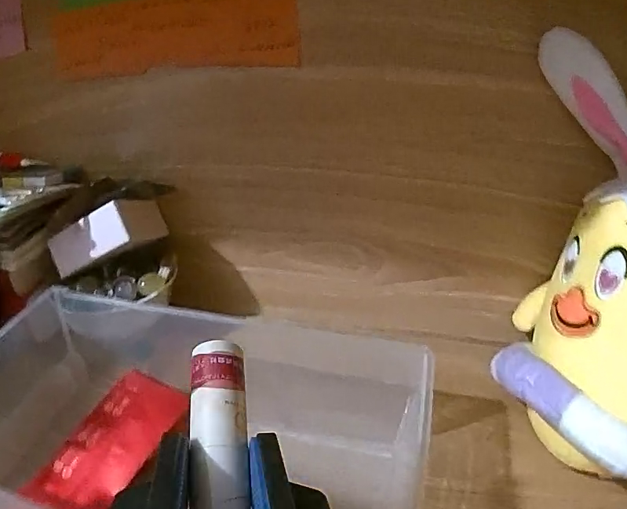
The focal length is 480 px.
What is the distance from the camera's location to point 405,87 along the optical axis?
32.6 centimetres

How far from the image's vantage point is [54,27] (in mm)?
340

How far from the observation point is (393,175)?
1.163 ft

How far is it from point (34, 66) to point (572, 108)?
1.402ft

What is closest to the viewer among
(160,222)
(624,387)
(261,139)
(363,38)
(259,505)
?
(259,505)

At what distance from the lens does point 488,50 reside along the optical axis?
302 millimetres

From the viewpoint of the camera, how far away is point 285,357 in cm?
28.1

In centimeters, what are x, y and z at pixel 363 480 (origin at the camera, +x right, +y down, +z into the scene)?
(3.4, 12.9, 26.1)

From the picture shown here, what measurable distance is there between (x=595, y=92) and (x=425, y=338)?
240 mm

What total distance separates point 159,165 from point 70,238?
9.6 centimetres

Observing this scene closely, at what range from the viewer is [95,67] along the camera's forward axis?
35.2 cm

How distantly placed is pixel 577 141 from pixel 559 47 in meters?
0.071

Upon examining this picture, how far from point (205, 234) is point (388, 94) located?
188 millimetres

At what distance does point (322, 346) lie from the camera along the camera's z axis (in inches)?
10.72

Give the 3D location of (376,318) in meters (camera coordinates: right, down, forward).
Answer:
(0.053, 0.052, 0.402)

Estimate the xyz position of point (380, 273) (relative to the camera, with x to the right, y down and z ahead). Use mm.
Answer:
(54, 14, 388)

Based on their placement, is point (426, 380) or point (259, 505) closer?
point (259, 505)

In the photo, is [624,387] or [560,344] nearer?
[624,387]

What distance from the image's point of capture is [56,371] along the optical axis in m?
0.303

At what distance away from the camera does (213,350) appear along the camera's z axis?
13.1cm

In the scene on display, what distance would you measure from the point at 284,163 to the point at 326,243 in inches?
2.79

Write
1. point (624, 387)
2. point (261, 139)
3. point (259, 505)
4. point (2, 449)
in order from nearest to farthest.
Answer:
point (259, 505)
point (624, 387)
point (2, 449)
point (261, 139)

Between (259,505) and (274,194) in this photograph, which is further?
(274,194)
